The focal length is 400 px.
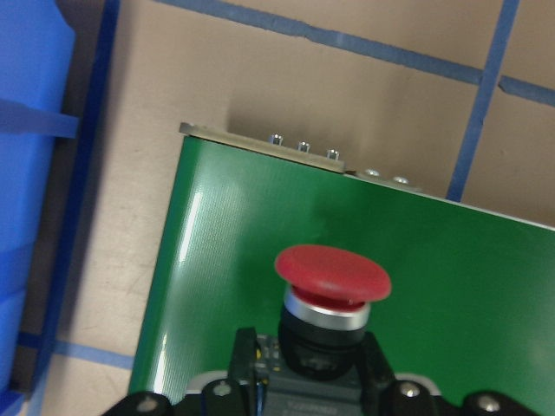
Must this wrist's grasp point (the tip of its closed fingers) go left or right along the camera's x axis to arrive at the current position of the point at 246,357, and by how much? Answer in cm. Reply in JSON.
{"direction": "left", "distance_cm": 2.3}

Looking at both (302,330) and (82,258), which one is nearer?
(302,330)

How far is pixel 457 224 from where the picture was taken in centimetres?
19.5

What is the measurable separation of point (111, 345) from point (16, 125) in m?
0.156

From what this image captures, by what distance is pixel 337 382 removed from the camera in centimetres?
12.9

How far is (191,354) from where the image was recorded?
0.658 feet

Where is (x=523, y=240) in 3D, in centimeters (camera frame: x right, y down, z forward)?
(11.9, 1.6, 19.6)

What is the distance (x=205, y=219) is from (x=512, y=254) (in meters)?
0.151

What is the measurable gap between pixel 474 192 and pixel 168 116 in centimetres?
20.3

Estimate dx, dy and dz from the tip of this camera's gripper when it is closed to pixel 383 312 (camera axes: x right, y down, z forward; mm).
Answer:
(39, -6, 40)

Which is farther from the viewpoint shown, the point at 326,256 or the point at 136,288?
the point at 136,288

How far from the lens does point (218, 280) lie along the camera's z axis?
0.197m

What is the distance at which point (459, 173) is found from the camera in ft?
0.851

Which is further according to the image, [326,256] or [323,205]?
[323,205]

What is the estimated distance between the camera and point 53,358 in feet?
0.907

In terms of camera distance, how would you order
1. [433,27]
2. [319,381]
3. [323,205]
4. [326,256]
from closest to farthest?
[319,381], [326,256], [323,205], [433,27]

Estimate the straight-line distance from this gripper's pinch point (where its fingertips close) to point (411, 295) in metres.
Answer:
0.067

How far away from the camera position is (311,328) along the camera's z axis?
0.437 ft

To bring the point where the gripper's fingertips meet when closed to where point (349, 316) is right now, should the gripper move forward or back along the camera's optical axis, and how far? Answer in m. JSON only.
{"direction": "back", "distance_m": 0.027}

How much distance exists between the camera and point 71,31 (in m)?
0.234

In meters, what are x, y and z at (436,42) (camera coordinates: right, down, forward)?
(0.096, -0.103, 0.249)

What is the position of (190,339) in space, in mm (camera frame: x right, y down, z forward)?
(-45, 66, 200)

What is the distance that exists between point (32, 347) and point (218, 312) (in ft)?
0.543

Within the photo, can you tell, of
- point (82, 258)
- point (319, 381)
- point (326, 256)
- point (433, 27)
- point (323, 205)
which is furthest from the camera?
point (82, 258)

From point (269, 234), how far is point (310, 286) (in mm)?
62

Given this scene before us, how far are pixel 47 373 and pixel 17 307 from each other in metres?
0.055

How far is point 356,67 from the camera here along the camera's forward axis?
0.250 metres
